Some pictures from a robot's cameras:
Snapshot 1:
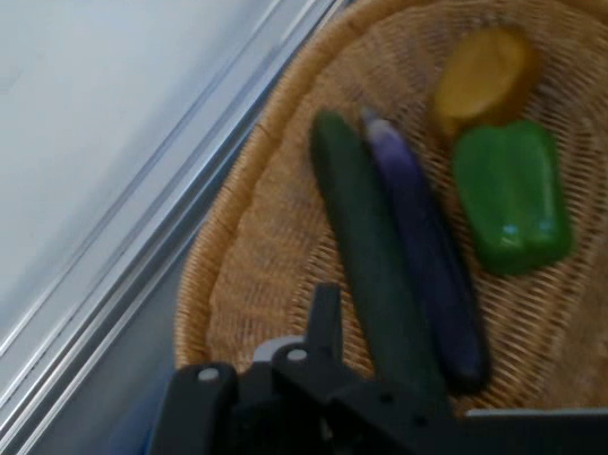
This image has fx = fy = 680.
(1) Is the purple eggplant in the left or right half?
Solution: right
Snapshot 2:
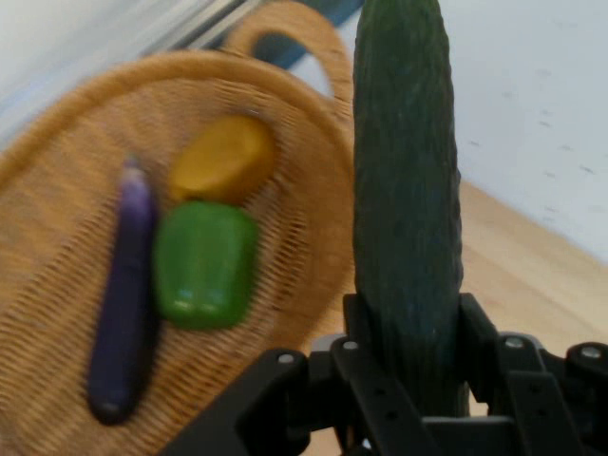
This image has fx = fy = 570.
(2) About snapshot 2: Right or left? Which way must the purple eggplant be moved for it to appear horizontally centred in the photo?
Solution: right
